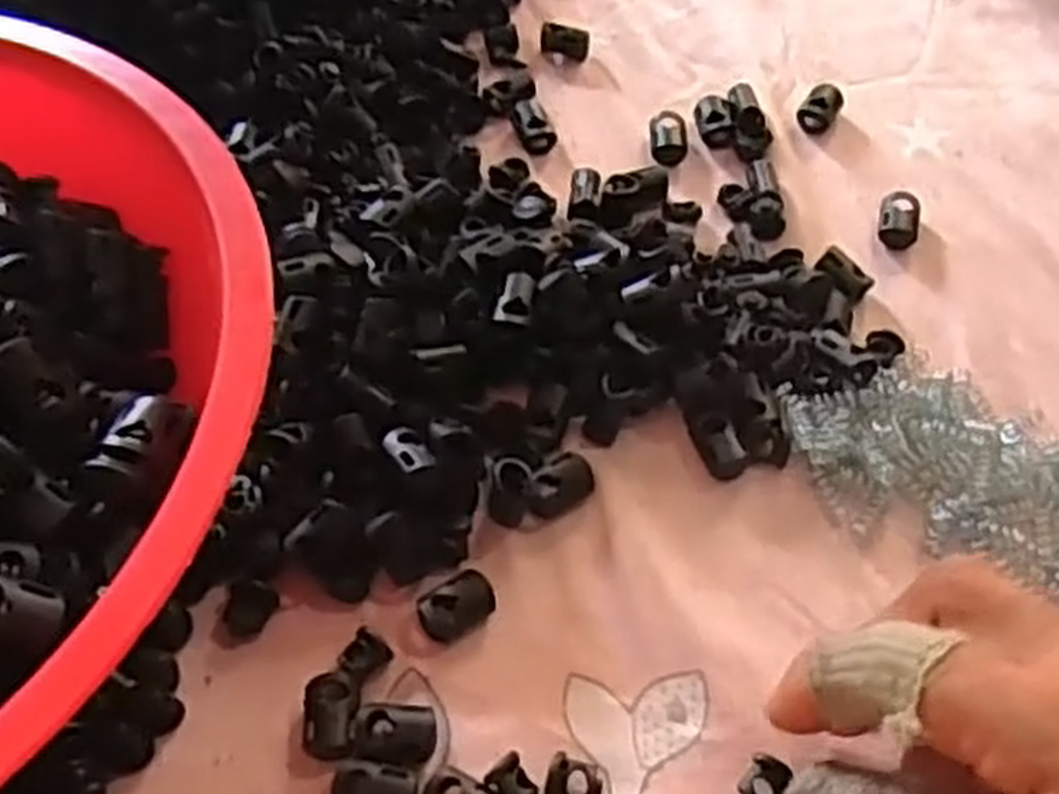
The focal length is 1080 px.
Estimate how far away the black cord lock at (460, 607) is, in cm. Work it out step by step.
Edge pixels: (421, 629), (491, 585)
Real size ≈ 2.2 cm
Size in the image = √((491 − 421)² + (629 − 585)²) = 83 px
Distance = focal length × real size / size in the image = 1080 × 2.2 / 83 = 28.6 cm
